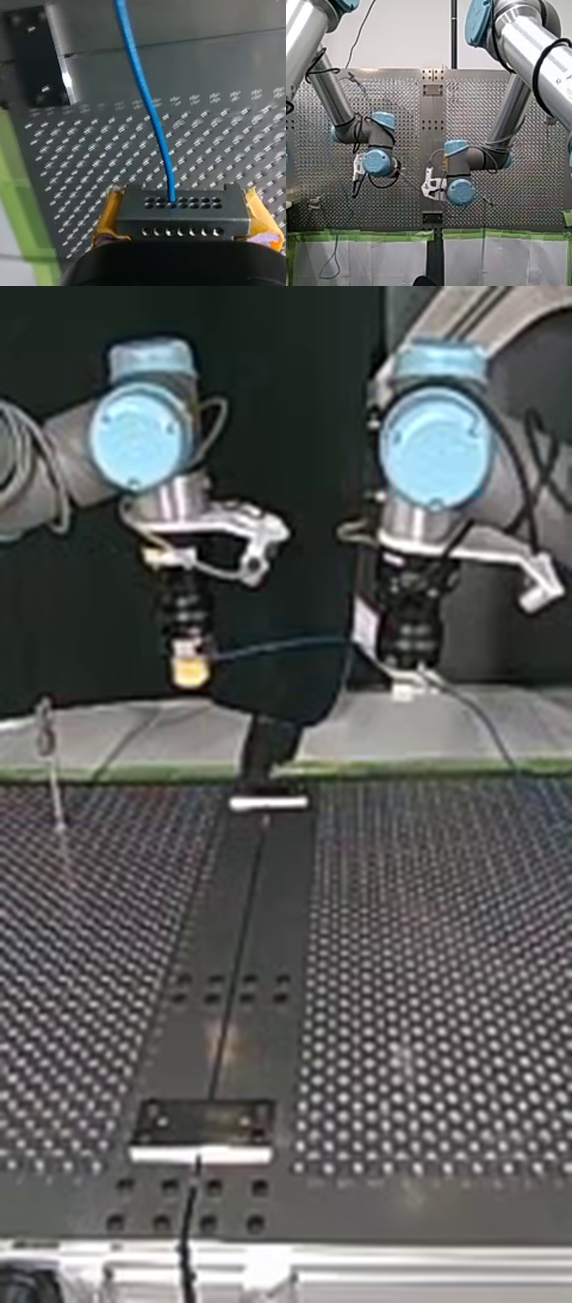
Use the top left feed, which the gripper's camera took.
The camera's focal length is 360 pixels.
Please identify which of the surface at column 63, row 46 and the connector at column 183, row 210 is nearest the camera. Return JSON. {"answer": "connector at column 183, row 210"}
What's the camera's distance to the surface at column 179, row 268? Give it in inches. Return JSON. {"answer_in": 3.0}
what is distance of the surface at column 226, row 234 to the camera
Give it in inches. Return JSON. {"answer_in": 4.2}
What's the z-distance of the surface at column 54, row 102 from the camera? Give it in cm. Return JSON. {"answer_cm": 39.1}
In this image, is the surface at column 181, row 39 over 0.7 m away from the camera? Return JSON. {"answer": false}
